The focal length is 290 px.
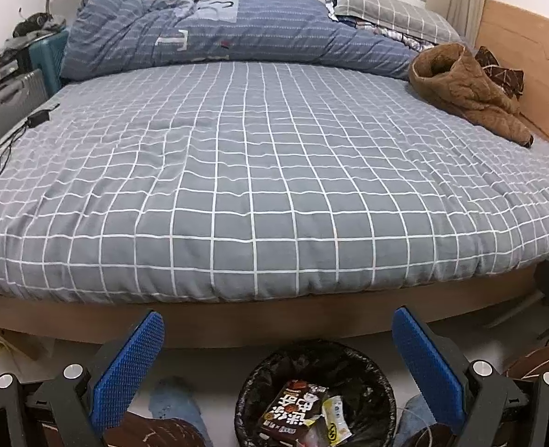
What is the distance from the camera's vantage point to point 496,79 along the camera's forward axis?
76.0cm

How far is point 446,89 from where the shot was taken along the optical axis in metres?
0.706

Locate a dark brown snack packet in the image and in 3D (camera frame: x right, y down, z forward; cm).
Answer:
[290,412], at (3.1, 36.7, 46.8)

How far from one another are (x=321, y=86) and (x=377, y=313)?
0.675 metres

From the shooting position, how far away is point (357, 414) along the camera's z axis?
1.523 ft

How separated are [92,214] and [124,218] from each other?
0.055m

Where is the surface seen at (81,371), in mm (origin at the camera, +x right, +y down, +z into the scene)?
(-59, 44, 63)

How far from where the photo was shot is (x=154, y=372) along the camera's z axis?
0.639 m

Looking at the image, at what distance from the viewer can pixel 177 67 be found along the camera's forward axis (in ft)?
2.999

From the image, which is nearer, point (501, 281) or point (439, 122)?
point (501, 281)

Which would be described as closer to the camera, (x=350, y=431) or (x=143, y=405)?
(x=350, y=431)

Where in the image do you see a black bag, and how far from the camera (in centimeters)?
[315, 416], 45.4 centimeters

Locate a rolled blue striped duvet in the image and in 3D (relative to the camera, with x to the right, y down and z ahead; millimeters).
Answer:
(210, 29), at (-235, -712, 851)

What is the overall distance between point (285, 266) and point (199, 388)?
52.0cm

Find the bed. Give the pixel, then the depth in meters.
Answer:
[256, 188], 0.374 meters

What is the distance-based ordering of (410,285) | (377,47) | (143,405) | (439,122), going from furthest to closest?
(377,47)
(439,122)
(143,405)
(410,285)

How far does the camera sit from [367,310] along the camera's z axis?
16.82 inches

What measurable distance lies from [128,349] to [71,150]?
524mm

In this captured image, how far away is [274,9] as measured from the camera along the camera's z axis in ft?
2.825

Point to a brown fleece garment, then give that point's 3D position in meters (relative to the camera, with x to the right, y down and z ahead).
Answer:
(464, 92), at (0.591, -0.418, 0.677)

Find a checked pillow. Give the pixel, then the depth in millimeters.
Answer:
[390,8], 896 millimeters

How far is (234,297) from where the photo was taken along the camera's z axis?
31.9cm

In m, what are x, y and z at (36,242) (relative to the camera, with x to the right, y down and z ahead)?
(-0.323, 0.021, 0.287)
